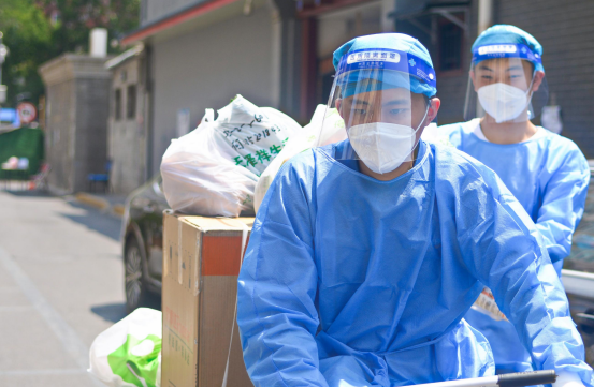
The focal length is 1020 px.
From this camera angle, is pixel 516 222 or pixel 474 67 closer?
pixel 516 222

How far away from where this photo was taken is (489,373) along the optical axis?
98.5 inches

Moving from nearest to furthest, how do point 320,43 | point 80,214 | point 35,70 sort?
point 320,43
point 80,214
point 35,70

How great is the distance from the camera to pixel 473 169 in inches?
99.1

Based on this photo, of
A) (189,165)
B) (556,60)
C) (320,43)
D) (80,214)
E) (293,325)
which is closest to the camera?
(293,325)

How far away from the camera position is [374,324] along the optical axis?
2359mm

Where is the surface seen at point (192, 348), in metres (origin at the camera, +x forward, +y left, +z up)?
(2.93, 0.30, -0.45)

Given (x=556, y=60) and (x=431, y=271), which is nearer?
(x=431, y=271)

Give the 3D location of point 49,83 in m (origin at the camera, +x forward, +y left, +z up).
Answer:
(42.90, 10.24, 4.58)

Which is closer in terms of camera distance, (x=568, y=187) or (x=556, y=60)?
(x=568, y=187)

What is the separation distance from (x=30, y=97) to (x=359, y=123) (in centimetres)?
6184

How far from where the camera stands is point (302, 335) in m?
2.22

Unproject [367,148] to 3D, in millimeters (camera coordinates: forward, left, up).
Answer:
(2372, -166, 105)

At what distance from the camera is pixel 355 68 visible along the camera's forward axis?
2.39 meters

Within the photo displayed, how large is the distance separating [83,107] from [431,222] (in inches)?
1391

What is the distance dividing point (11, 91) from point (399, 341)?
6812 cm

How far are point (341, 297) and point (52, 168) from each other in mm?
40455

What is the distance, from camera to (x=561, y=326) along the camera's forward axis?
233 cm

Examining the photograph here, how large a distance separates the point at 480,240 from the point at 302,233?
1.42ft

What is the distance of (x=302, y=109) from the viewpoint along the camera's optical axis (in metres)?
18.0

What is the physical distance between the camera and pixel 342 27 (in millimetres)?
17281

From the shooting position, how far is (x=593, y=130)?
10.9 m

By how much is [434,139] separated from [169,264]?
1.03 m
